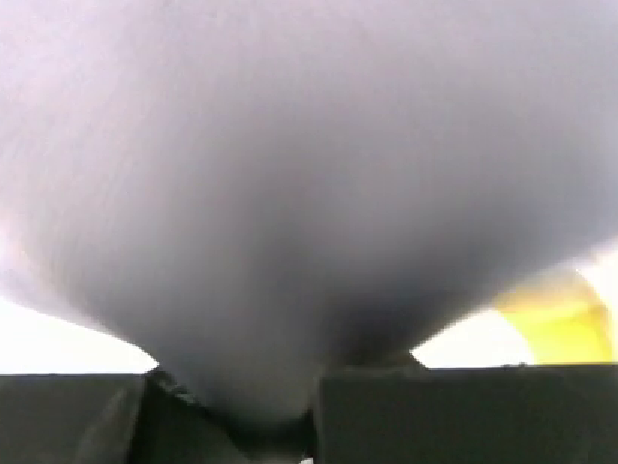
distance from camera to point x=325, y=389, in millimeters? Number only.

37

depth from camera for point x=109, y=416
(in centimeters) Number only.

3.5

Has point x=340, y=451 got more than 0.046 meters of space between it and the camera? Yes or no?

No.

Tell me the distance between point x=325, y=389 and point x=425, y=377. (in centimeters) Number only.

0.7

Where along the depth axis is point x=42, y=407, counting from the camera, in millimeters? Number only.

34

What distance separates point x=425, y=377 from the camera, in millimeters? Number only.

34

